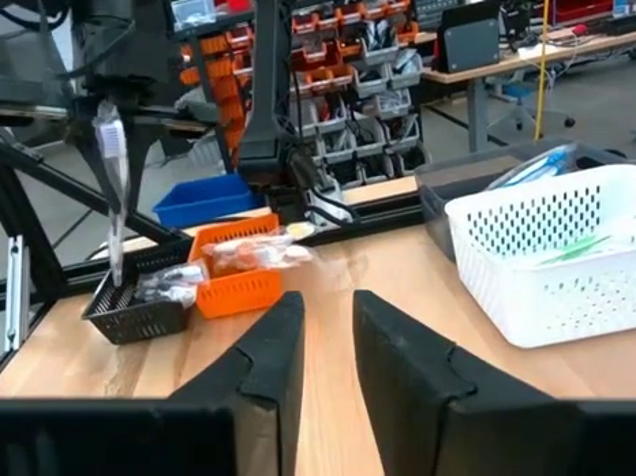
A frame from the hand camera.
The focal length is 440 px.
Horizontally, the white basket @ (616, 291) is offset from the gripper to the right.
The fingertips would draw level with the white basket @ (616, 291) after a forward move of 7.8 in.
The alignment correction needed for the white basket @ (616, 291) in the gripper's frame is 9.5 in right and 4.0 in down.
